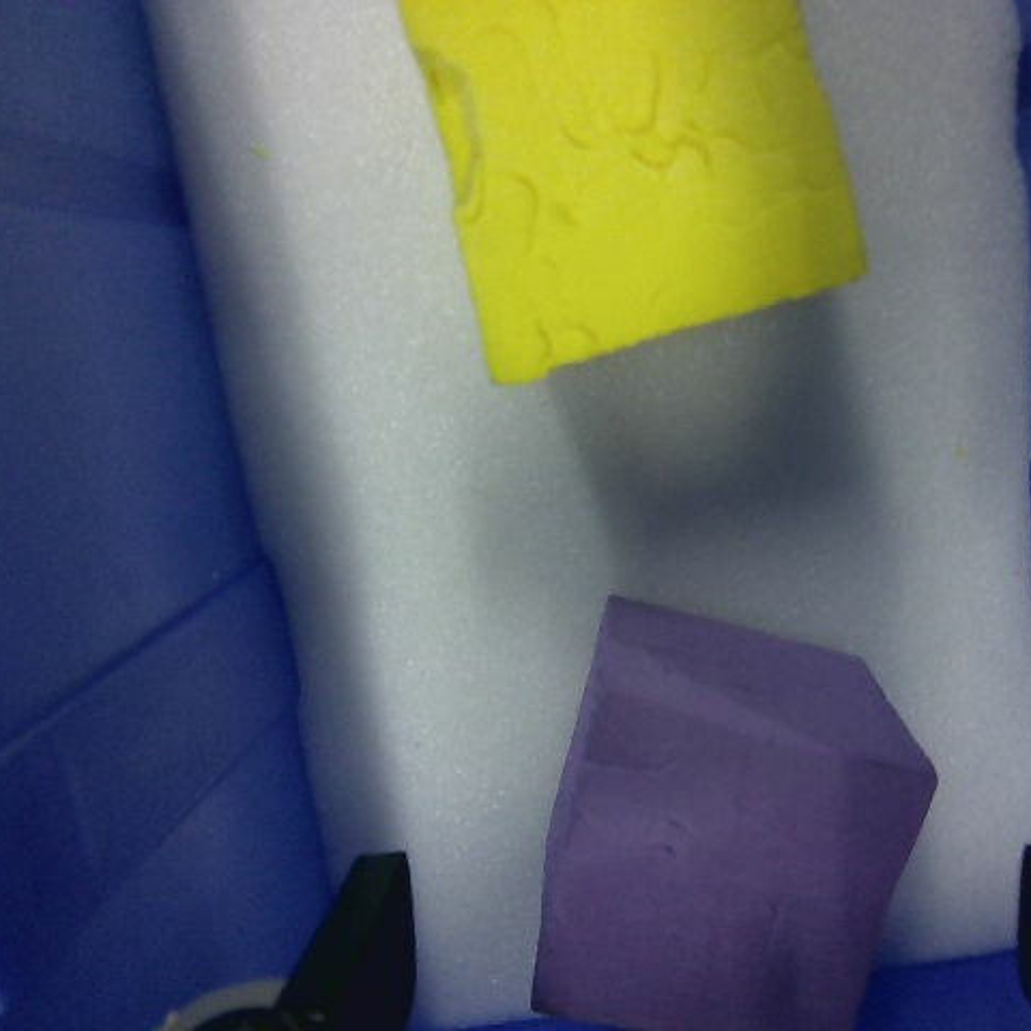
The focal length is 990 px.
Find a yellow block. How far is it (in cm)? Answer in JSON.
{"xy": [636, 172], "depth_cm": 14.5}
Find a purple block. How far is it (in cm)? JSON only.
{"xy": [735, 860], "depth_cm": 17.2}
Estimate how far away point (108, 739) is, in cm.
15.8
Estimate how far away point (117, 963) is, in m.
0.154
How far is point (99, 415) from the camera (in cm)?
16.9
